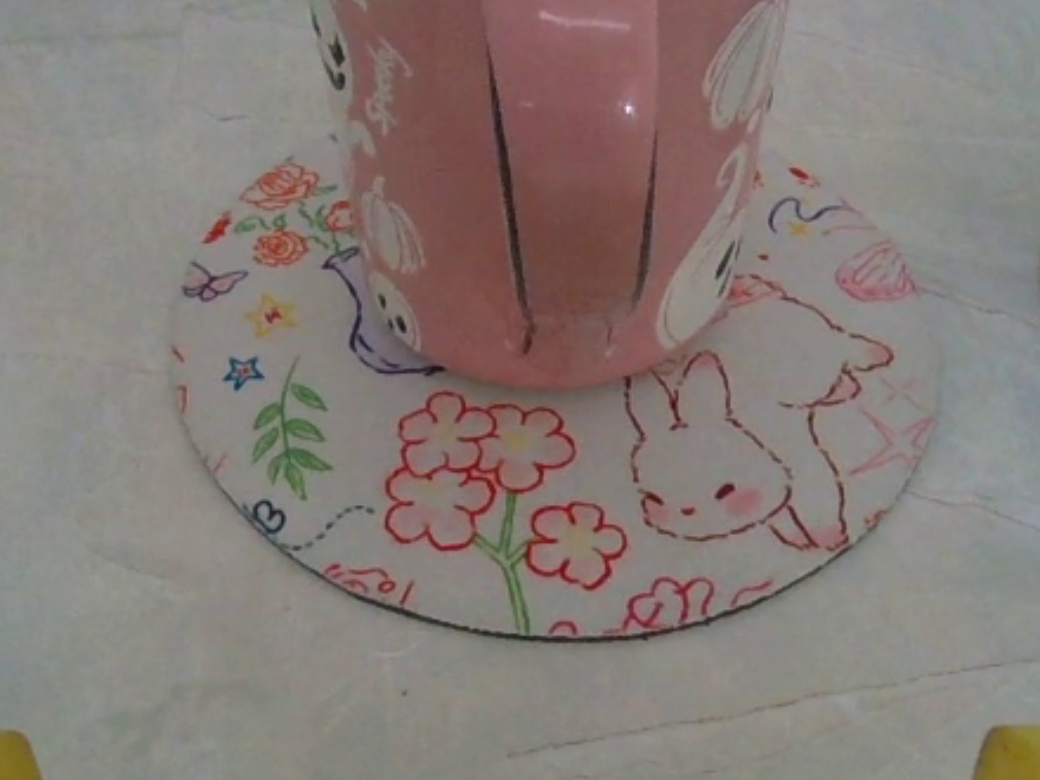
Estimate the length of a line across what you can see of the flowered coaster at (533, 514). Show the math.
Physical size ~ 16.3 cm
Opposite edges: (177, 386), (933, 412)
Size in the image = sqrt((933 - 177)**2 + (412 - 386)**2) = 756 px
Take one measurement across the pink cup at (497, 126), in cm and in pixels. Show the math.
Physical size ~ 7.6 cm
Opposite edges: (336, 126), (759, 126)
Size in the image = 759 - 336 = 423 px
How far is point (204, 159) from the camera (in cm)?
26.8
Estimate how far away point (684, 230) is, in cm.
16.8
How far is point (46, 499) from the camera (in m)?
0.19
